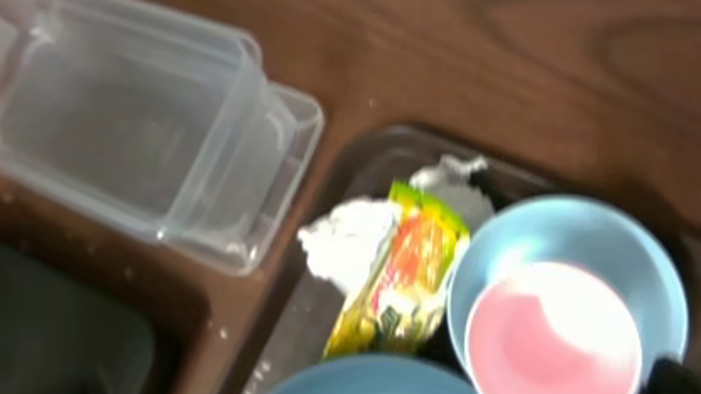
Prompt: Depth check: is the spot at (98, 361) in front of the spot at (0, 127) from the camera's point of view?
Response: Yes

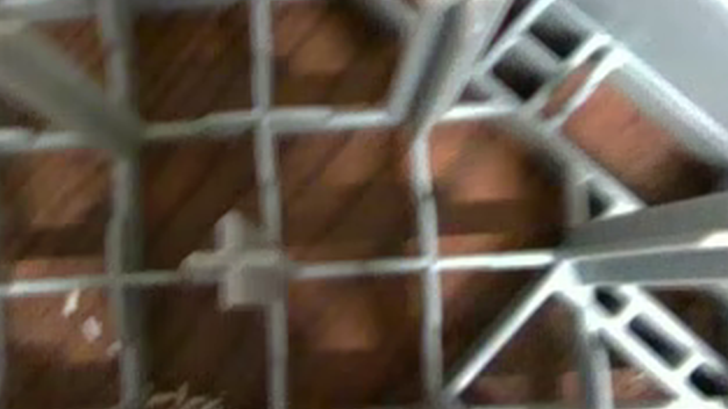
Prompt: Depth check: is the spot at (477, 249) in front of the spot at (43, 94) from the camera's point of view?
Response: No

